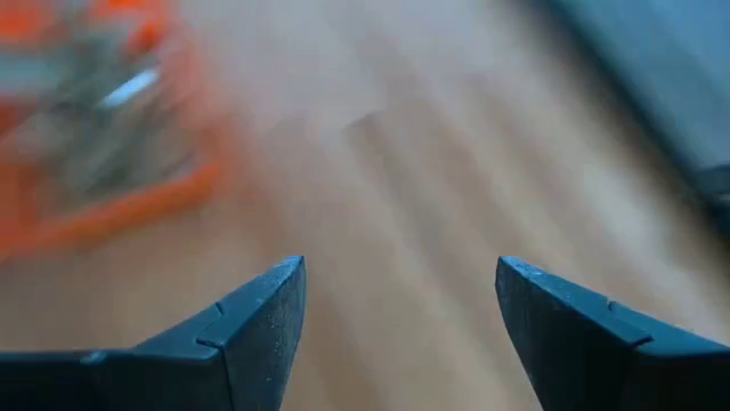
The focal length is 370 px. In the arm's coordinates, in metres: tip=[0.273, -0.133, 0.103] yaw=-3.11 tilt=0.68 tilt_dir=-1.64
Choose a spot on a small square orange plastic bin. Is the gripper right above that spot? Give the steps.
Small square orange plastic bin: at (34, 233)
Where the gripper would land: (371, 300)
Offset right in the picture: about -0.179 m
Offset up in the picture: about 0.030 m
Picture right, in the arm's axes = (cos(yaw), sin(yaw)) = (cos(-3.11), sin(-3.11)) = (-1.000, -0.032)
Picture up, in the arm's axes = (-sin(yaw), cos(yaw)) = (0.032, -1.000)
Move = offset right * picture right + offset up * picture up = -0.179 * (-1.000, -0.032) + 0.030 * (0.032, -1.000) = (0.180, -0.024) m
Target = tip + move = (0.273, -0.133) + (0.180, -0.024) = (0.453, -0.157) m
Length of the move = sqrt(0.180^2 + (-0.024)^2) = 0.182 m
Lined up (within 0.02 m)? 0.182 >= 0.02, so no
